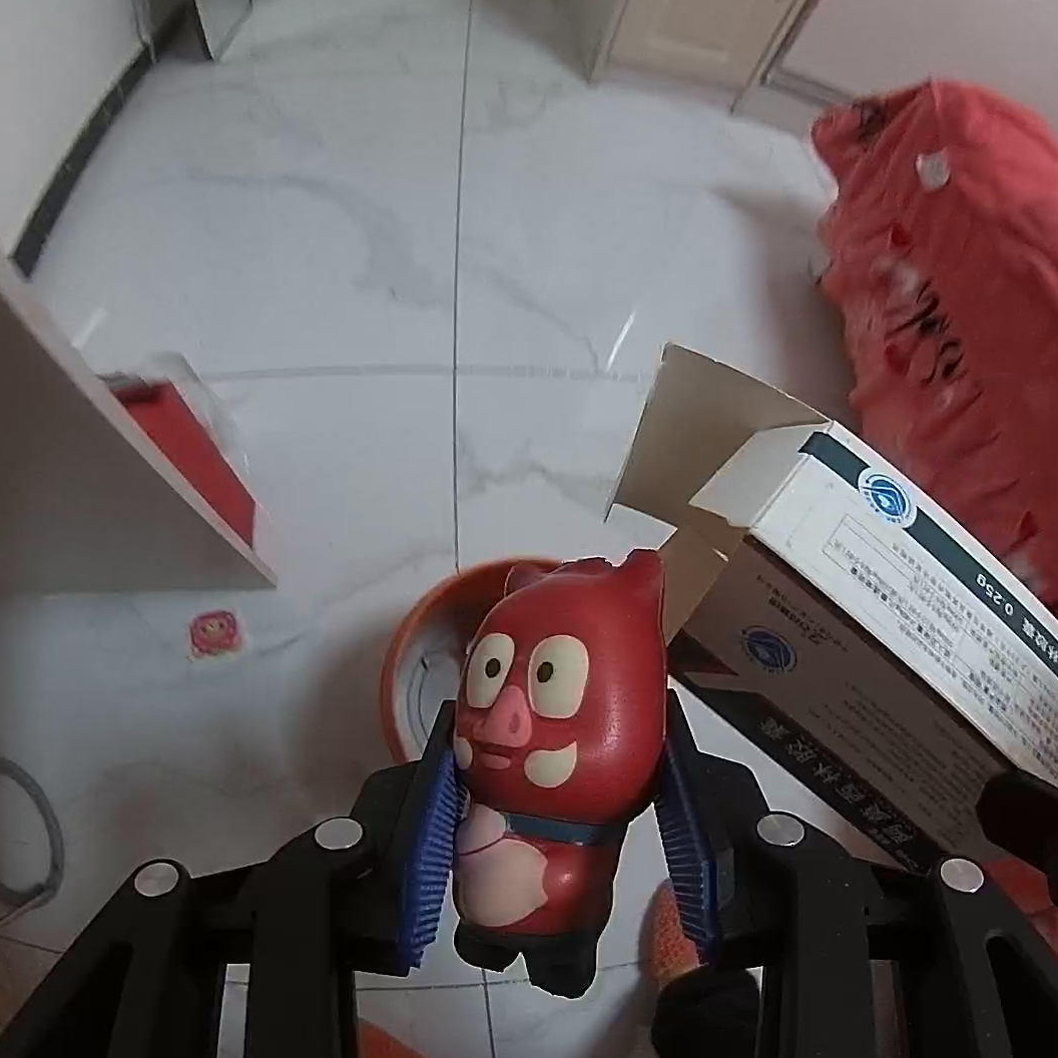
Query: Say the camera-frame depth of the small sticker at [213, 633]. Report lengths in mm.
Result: approx. 644 millimeters
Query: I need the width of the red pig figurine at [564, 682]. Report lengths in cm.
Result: approx. 3.2 centimeters
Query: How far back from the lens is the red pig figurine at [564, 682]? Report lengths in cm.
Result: approx. 9.3 centimeters
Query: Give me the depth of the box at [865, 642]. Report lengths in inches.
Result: approx. 3.8 inches
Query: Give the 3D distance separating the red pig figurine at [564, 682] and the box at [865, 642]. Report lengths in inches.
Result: approx. 2.1 inches
